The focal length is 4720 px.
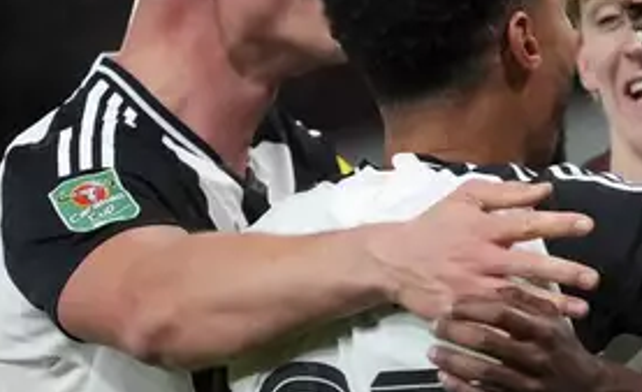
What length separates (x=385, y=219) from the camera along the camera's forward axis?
520 cm

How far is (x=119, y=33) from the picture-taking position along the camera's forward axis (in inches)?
726

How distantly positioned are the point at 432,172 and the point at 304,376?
0.87 ft

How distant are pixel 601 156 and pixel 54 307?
389cm

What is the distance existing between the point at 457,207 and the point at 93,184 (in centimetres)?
115

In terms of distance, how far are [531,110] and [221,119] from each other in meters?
1.55

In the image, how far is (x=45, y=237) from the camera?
5962 millimetres

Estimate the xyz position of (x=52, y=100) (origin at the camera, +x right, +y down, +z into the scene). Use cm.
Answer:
(-106, -38, 1871)

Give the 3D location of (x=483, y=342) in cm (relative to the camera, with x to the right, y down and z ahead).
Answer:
(17, 15, 484)

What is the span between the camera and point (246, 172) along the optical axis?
6.88 m

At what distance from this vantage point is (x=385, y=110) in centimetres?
532

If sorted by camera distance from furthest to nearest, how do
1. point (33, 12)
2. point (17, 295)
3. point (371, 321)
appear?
point (33, 12), point (17, 295), point (371, 321)

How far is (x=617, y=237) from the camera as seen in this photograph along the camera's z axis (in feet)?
16.4

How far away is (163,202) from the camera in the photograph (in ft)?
20.1

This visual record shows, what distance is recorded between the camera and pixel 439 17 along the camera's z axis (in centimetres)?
514

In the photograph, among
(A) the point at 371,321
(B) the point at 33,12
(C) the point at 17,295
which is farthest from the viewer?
(B) the point at 33,12

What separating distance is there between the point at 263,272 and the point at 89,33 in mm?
13630

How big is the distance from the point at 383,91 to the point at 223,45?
1.57 metres

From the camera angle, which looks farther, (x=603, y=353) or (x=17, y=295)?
(x=17, y=295)

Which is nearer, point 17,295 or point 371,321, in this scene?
point 371,321

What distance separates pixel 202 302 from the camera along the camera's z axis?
5335 millimetres

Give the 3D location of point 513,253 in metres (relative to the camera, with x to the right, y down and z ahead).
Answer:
(0.20, 0.06, 4.86)

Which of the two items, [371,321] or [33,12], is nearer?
[371,321]
